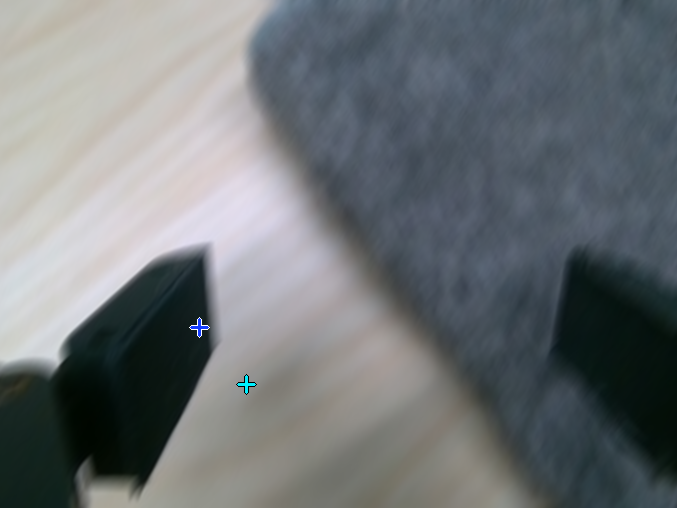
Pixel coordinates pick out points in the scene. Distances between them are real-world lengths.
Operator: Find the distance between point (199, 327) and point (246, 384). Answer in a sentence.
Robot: The distance of point (199, 327) from point (246, 384) is about 4.1 cm.
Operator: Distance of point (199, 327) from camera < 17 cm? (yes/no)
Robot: Yes.
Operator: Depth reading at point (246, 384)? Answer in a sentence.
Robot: In this image, the depth of point (246, 384) is roughly 12.4 cm.
